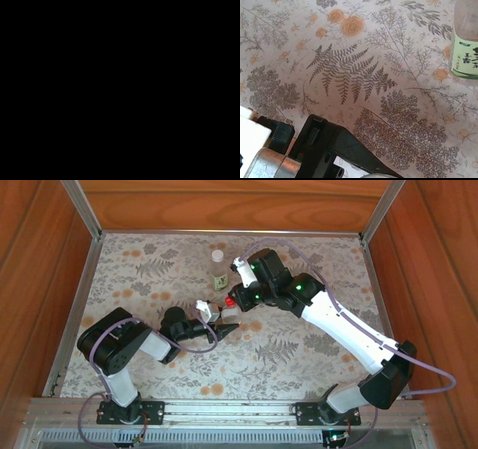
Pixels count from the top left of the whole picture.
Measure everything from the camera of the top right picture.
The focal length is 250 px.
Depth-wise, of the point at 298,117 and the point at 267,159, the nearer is the point at 267,159.
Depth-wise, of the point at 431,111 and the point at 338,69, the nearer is the point at 431,111.
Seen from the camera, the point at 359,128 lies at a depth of 36.8 cm.
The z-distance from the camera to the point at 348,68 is 41.4 cm.
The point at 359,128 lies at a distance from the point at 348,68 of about 10.4 cm.
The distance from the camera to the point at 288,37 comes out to 47.5 cm.
